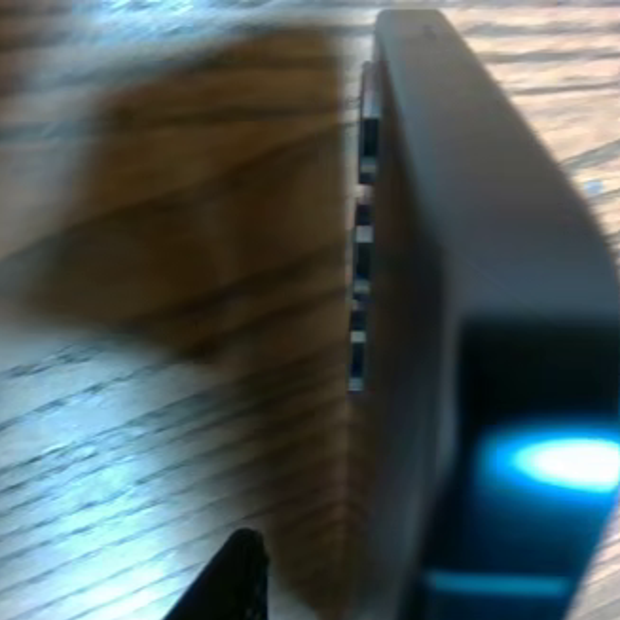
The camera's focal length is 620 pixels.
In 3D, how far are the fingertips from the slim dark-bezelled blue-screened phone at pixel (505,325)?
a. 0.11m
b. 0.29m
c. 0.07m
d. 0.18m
c
